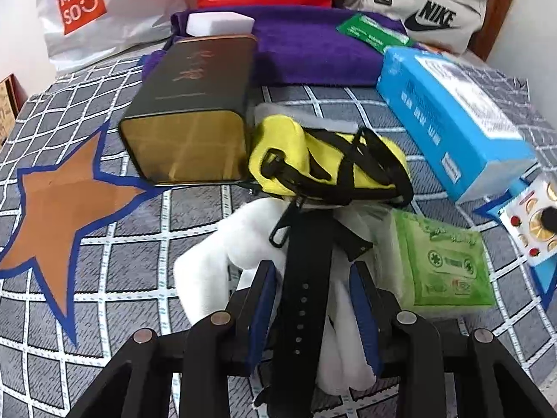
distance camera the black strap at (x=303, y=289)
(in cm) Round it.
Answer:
Roughly 11 cm
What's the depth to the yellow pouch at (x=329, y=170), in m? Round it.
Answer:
Roughly 0.14 m
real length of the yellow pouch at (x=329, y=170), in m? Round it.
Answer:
Roughly 0.09 m
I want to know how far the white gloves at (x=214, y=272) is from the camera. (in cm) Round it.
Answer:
Roughly 11 cm
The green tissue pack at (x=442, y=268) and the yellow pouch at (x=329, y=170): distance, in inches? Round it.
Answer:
Roughly 3 in
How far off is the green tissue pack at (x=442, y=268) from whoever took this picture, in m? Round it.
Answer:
Roughly 0.12 m
